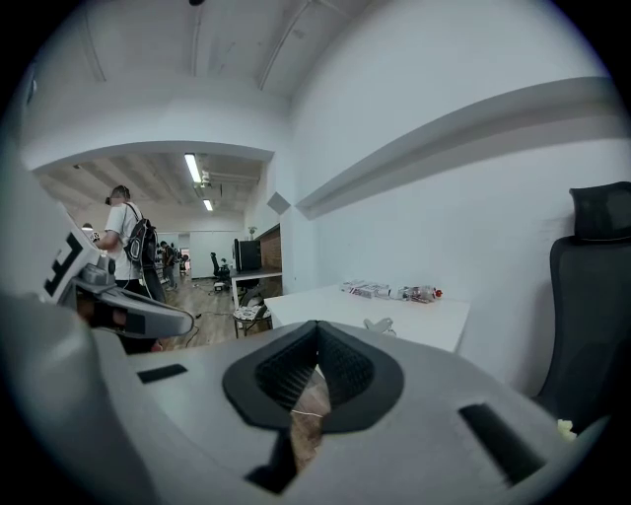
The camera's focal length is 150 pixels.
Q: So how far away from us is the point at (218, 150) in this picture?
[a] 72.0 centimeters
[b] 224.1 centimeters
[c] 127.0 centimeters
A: [c]
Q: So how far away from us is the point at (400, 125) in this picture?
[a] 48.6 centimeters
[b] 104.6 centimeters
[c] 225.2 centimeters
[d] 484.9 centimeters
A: [a]
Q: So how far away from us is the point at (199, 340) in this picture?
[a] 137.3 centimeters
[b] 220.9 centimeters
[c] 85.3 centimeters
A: [a]
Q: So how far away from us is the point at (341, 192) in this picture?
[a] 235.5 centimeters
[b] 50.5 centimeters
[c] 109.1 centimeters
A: [c]
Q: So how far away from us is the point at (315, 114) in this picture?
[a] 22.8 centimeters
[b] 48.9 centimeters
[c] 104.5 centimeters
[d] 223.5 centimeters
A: [c]
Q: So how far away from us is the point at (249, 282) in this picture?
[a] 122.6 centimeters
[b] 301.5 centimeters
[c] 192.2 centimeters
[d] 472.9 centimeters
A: [b]
